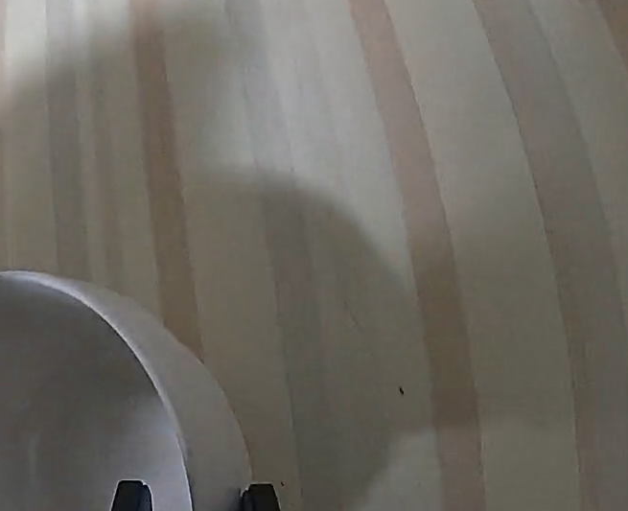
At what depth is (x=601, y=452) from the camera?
0.13 m

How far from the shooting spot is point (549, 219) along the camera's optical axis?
0.14 meters

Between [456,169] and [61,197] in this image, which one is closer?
[456,169]

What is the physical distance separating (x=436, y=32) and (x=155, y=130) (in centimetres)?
9.5

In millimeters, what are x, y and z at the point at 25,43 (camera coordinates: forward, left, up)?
(221, 118, 95)

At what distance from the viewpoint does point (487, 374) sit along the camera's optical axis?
14.2cm

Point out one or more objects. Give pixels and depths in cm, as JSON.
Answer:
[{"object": "white bowl", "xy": [54, 428], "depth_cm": 15.8}]

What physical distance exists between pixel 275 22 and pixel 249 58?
0.01 metres

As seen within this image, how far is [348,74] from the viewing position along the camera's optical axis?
0.17 metres

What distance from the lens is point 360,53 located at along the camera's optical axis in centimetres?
16.6

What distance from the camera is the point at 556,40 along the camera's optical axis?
0.15m

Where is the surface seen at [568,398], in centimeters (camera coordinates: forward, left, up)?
(13.4, -6.4, -3.2)

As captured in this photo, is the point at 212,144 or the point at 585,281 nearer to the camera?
the point at 585,281

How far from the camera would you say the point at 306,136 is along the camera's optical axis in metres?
0.17

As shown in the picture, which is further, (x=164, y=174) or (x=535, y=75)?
(x=164, y=174)

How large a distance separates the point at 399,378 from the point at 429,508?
0.04 meters

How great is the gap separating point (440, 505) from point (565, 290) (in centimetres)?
6.2

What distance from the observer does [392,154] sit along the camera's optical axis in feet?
0.52
